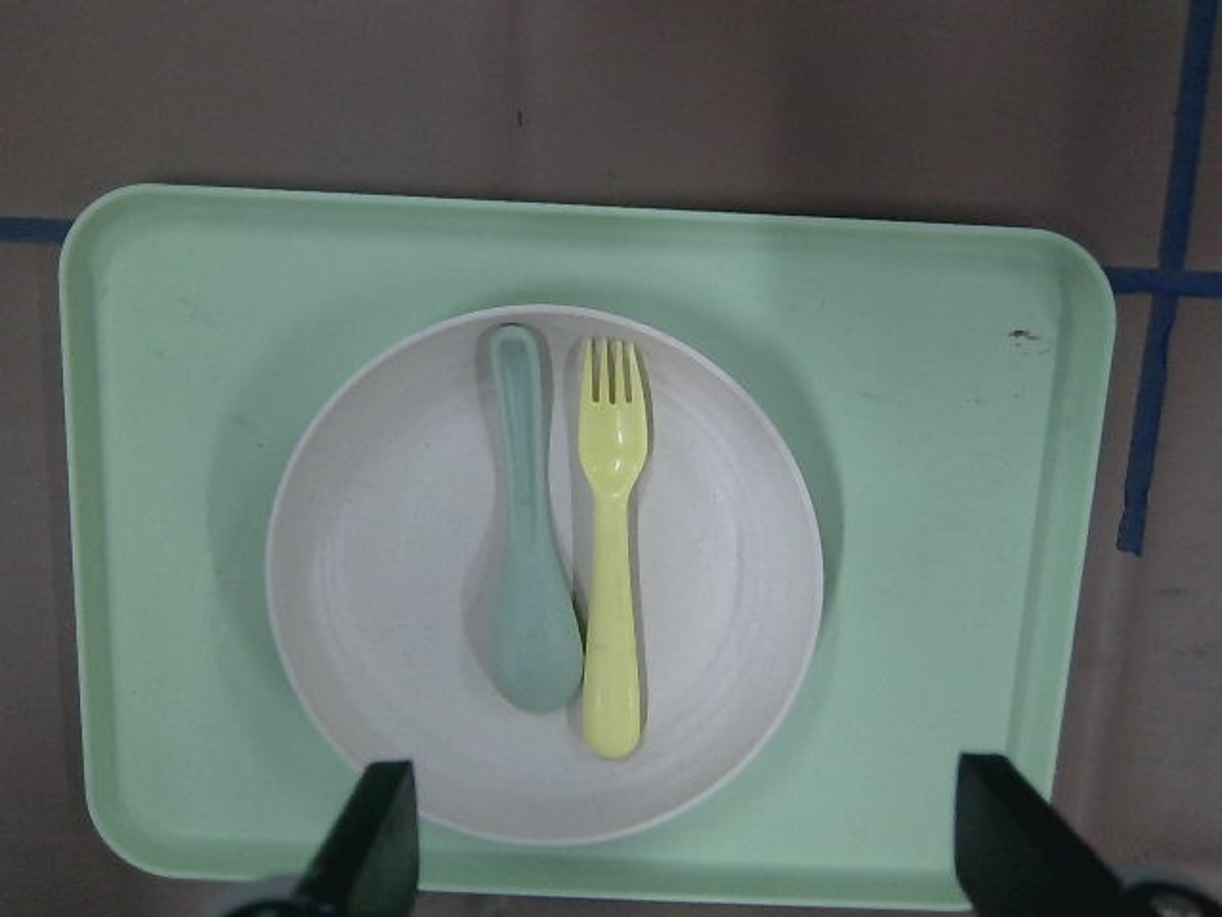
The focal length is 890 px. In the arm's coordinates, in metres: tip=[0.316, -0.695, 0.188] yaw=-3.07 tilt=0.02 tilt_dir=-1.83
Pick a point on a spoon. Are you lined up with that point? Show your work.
Spoon: pixel (537, 639)
Going straight down, the gripper lands at: (644, 563)
Offset right in the picture ≈ -0.042 m
Offset up in the picture ≈ -0.028 m
Picture right, in the arm's axes = (cos(yaw), sin(yaw)) = (cos(-3.07), sin(-3.07)) = (-0.997, -0.072)
Picture up, in the arm's axes = (-sin(yaw), cos(yaw)) = (0.072, -0.997)
Move = offset right × picture right + offset up × picture up = -0.042 × (-0.997, -0.072) + (-0.028) × (0.072, -0.997) = (0.040, 0.031) m
Target = tip + move = (0.316, -0.695) + (0.040, 0.031) = (0.356, -0.664) m
Length of the move = √(0.040² + 0.031²) = 0.051 m
Lined up (within 0.02 m)? 0.051 ≥ 0.02, so no
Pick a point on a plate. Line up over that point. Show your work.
Plate: pixel (384, 535)
Going straight down, the gripper lands at: (644, 563)
Offset right in the picture ≈ -0.099 m
Offset up in the picture ≈ 0.014 m
Picture right, in the arm's axes = (cos(yaw), sin(yaw)) = (cos(-3.07), sin(-3.07)) = (-0.997, -0.072)
Picture up, in the arm's axes = (-sin(yaw), cos(yaw)) = (0.072, -0.997)
Move = offset right × picture right + offset up × picture up = -0.099 × (-0.997, -0.072) + 0.014 × (0.072, -0.997) = (0.100, -0.007) m
Target = tip + move = (0.316, -0.695) + (0.100, -0.007) = (0.416, -0.702) m
Length of the move = √(0.100² + (-0.007)²) = 0.100 m
Lined up already (within 0.02 m)? 0.100 ≥ 0.02, so no
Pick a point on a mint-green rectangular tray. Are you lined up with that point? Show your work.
Mint-green rectangular tray: pixel (927, 362)
Going straight down, the gripper lands at: (644, 563)
Offset right in the picture ≈ 0.107 m
Offset up in the picture ≈ 0.075 m
Picture right, in the arm's axes = (cos(yaw), sin(yaw)) = (cos(-3.07), sin(-3.07)) = (-0.997, -0.072)
Picture up, in the arm's axes = (-sin(yaw), cos(yaw)) = (0.072, -0.997)
Move = offset right × picture right + offset up × picture up = 0.107 × (-0.997, -0.072) + 0.075 × (0.072, -0.997) = (-0.101, -0.082) m
Target = tip + move = (0.316, -0.695) + (-0.101, -0.082) = (0.215, -0.777) m
Length of the move = √((-0.101)² + (-0.082)²) = 0.130 m
Lined up (within 0.02 m)? 0.130 ≥ 0.02, so no
